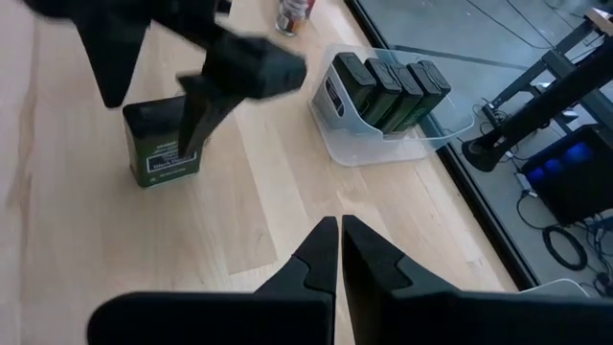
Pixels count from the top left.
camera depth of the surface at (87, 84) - 32.0 cm
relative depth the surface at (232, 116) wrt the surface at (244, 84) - 21.8 cm
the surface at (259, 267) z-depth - 28.6 cm
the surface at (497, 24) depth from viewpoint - 374.2 cm
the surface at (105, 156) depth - 28.7 cm
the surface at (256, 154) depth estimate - 35.3 cm
